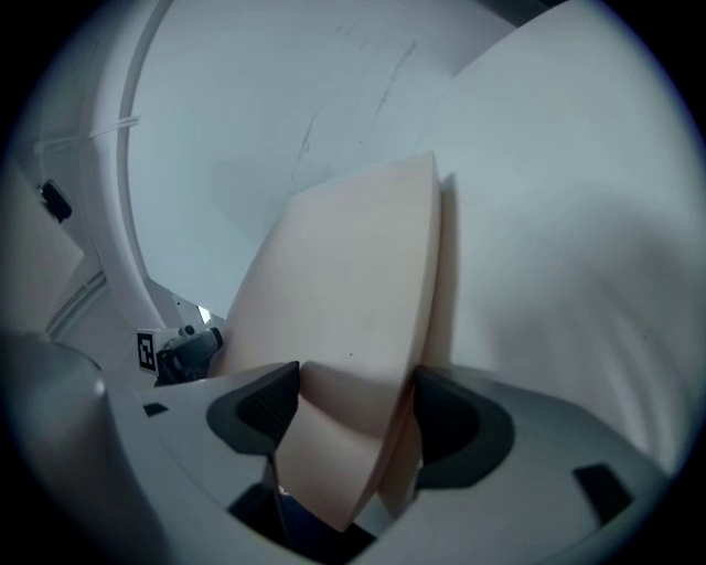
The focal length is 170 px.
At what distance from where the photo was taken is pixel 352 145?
38.0 centimetres

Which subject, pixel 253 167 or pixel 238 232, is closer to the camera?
pixel 253 167

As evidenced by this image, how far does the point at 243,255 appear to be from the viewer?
0.607 m

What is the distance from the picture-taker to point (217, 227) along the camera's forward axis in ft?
1.766

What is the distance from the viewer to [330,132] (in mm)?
362

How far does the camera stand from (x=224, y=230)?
0.543 m

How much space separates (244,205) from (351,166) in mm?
391

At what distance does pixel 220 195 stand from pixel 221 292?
51.2cm

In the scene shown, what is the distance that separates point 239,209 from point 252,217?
58mm

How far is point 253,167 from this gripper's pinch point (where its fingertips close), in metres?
0.610

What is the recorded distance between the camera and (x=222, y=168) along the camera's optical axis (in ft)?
1.343

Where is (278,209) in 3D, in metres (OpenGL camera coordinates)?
(-0.254, 0.245, -0.498)

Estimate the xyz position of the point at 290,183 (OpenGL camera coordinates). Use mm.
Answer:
(-198, 306, -450)

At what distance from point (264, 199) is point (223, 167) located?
7.80 inches

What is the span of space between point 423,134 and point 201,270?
42.04 inches

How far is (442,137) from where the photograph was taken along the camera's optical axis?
220mm

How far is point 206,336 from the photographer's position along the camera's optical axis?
0.146 metres

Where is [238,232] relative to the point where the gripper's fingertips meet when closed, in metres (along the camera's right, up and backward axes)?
(-0.439, 0.247, -0.443)

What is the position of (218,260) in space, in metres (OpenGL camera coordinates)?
(-0.616, 0.098, -0.628)

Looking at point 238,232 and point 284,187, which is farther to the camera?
point 238,232

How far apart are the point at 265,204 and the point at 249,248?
0.199 metres

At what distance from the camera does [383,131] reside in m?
0.352
